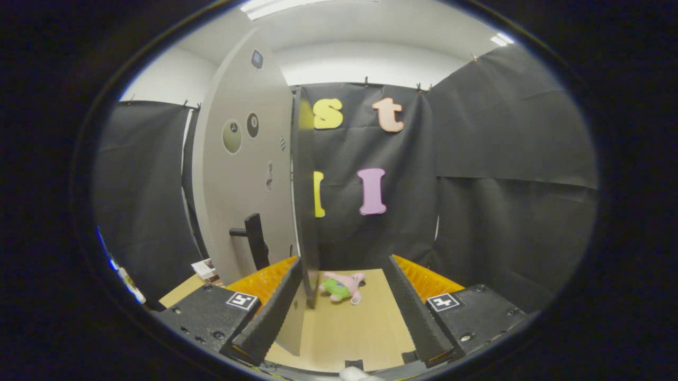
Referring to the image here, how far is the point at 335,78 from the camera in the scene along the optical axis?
0.921 m

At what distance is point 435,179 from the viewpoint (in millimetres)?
977

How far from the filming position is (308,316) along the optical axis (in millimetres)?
515

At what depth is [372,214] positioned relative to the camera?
101.1 centimetres

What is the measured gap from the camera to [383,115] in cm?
93.8

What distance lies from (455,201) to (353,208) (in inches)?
24.67

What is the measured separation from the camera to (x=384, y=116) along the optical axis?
3.080 feet

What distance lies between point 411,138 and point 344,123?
426 millimetres

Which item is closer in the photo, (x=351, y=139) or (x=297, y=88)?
(x=297, y=88)

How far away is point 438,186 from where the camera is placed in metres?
0.985

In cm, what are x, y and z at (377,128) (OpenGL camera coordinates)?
(20.2, 44.5, -95.1)

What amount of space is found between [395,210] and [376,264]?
451mm

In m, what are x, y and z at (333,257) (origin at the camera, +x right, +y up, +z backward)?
(-0.069, -0.493, -1.051)

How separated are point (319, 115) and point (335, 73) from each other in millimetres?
429

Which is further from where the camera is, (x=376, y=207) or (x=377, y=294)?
(x=376, y=207)

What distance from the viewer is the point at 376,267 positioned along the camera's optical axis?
1.056 m

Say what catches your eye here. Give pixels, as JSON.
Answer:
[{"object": "black bar handle", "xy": [256, 241]}, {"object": "grey cabinet door", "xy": [241, 180]}]

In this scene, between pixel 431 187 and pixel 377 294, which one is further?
pixel 431 187
